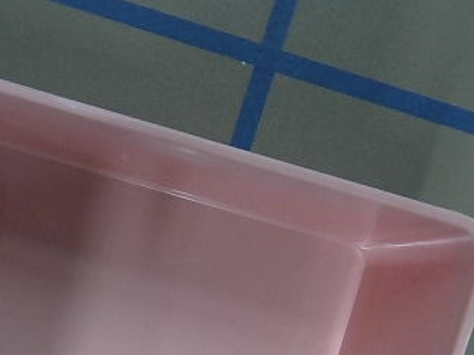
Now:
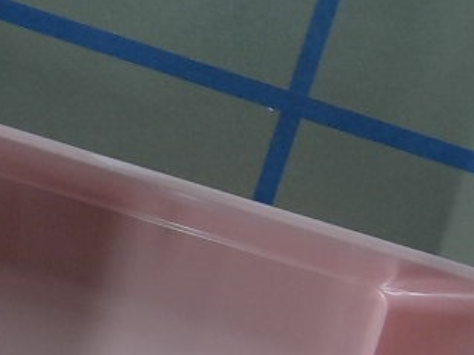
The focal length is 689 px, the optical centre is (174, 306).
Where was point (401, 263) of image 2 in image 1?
[378, 212]
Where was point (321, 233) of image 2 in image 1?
[291, 176]
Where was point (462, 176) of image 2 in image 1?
[440, 130]
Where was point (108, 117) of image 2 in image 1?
[76, 72]
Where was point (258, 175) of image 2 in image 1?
[232, 130]
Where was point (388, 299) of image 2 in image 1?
[364, 254]
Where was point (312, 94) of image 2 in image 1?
[286, 48]
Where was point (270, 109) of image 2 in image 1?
[243, 63]
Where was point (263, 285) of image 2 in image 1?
[238, 243]
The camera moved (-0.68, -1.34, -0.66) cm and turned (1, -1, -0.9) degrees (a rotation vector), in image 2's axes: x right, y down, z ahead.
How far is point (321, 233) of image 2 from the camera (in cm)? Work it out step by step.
In image 1: (291, 176)
Lens distortion: small
Corrected for the turn = (291, 176) rotated by (-1, 1, 0.9) degrees = (305, 190)
Shift in y = 190 - 233 = -43 px
Pixels from centre = 190 - 306 = -116 px
Depth = (focal length * move down - pixels from centre * move ahead) / shift = (689 * (-1.34) - (-116) * (-0.66)) / (-43) = (-923.26 - 76.56) / (-43) = -999.82 / (-43) = 23.3 cm
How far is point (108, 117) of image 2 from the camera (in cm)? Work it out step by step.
In image 1: (76, 72)
Lens distortion: small
Corrected for the turn = (76, 72) rotated by (-1, 1, 0.9) degrees = (92, 84)
Shift in y = 84 - 117 = -33 px
Pixels from centre = 84 - 306 = -222 px
Depth = (focal length * move down - pixels from centre * move ahead) / shift = (689 * (-1.34) - (-222) * (-0.66)) / (-33) = (-923.26 - 146.52) / (-33) = -1069.78 / (-33) = 32.4 cm
